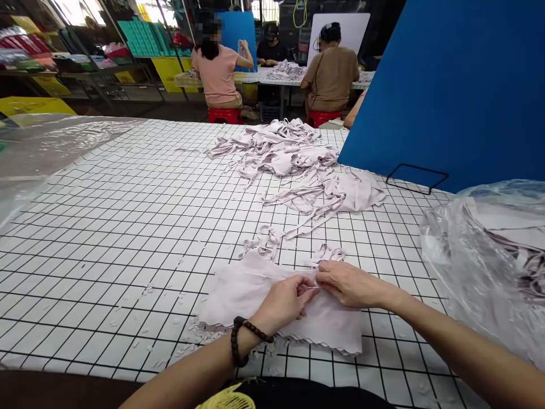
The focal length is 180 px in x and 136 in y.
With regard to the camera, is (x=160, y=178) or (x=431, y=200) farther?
(x=160, y=178)

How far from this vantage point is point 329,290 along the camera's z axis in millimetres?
328

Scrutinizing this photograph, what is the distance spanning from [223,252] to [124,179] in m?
0.557

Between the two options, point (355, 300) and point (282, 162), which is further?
point (282, 162)

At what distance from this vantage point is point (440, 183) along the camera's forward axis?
0.606 m

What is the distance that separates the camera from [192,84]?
1.997 m

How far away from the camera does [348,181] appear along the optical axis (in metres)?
0.579

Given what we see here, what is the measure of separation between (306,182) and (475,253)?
45.5 centimetres

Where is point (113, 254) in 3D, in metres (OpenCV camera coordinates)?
(-0.391, 0.163, 0.451)

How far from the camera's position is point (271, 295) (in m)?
0.315

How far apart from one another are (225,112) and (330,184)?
1.956 m

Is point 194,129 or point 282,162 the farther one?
point 194,129

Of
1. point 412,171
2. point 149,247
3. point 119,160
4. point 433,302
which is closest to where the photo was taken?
point 433,302

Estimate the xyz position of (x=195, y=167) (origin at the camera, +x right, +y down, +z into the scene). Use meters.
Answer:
(-0.305, -0.199, 0.726)

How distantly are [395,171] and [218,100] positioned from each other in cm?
195.2

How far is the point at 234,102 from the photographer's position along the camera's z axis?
1.879m

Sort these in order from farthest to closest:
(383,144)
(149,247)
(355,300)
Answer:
(383,144), (149,247), (355,300)

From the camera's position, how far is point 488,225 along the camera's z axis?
1.207 ft

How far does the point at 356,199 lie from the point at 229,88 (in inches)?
79.08

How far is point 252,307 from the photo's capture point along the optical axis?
341 mm

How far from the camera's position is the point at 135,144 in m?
0.851

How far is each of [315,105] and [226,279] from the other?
213.5cm

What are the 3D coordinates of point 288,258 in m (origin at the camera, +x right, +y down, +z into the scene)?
(0.041, 0.174, 0.430)
